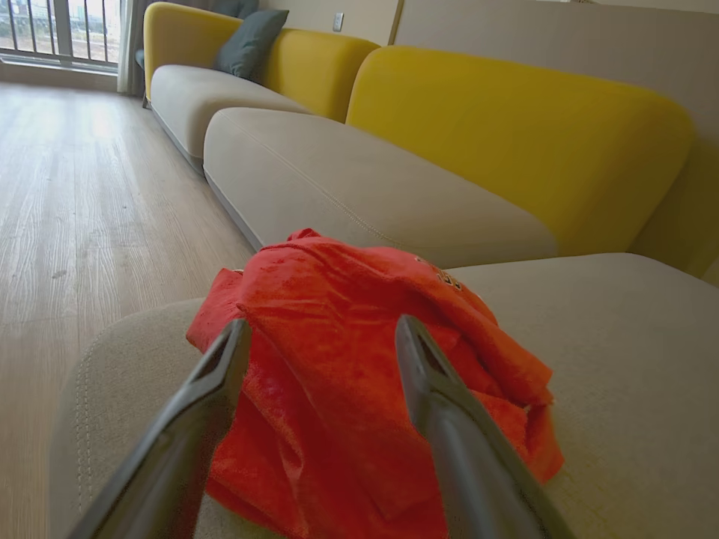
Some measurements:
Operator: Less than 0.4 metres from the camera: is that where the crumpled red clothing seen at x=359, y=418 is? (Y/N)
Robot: Y
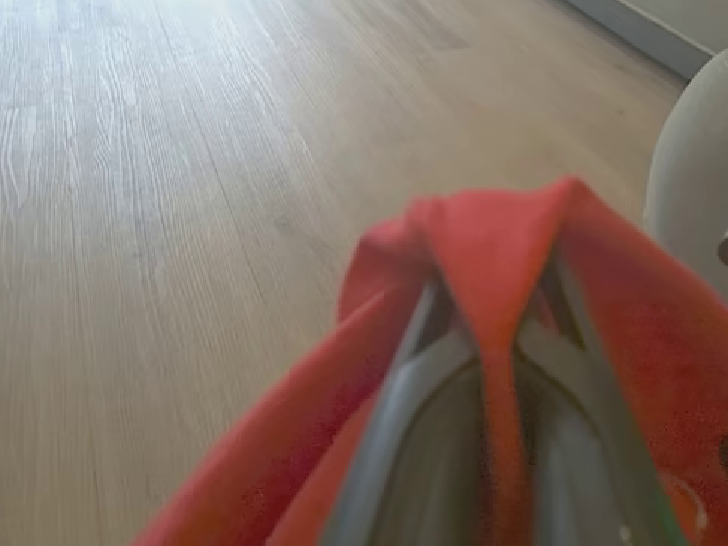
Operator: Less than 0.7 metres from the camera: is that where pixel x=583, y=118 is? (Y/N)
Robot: N
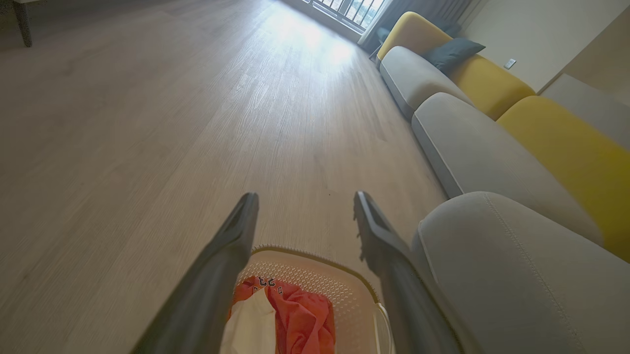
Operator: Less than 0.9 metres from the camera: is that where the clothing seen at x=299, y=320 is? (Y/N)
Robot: Y
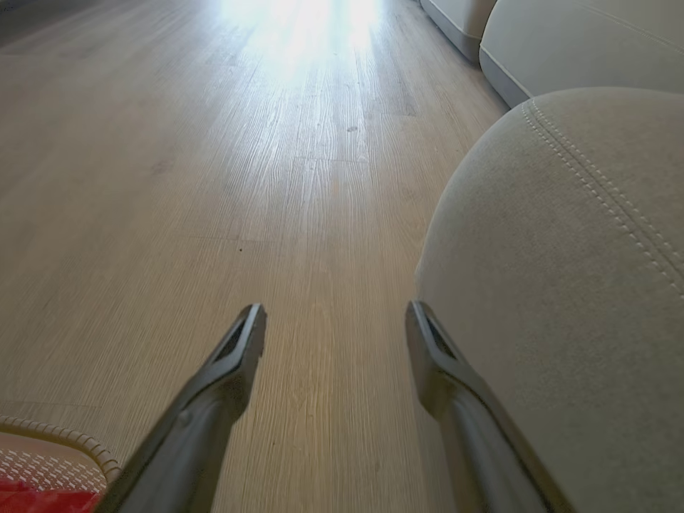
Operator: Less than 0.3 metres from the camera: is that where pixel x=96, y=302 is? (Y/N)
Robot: N
